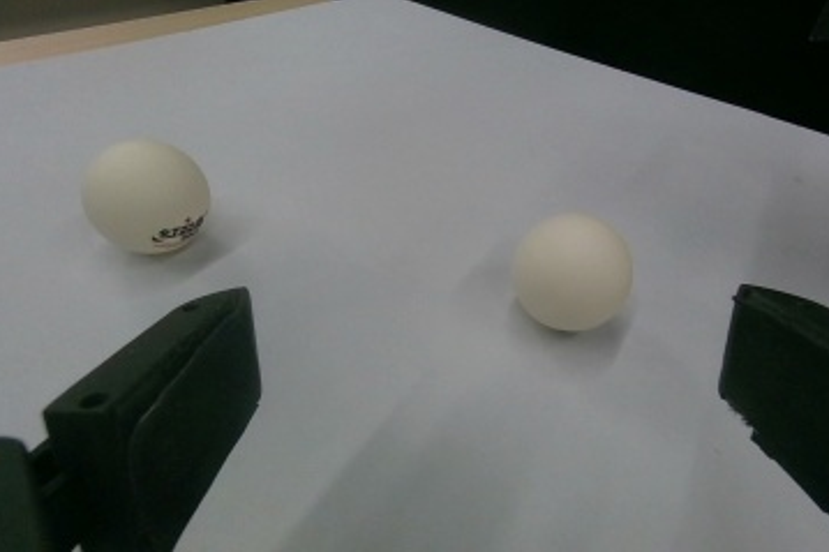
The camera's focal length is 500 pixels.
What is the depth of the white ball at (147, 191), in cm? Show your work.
Real size ≈ 3.8 cm
Edge pixels: (120, 245), (170, 146)
Size in pixels = √((170 - 120)² + (245 - 146)²) = 111 px
Distance = focal length · real size / size in pixels = 500 · 3.8 / 111 = 17.1 cm
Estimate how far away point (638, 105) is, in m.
0.34
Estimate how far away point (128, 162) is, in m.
0.16
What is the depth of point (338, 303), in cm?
17.8
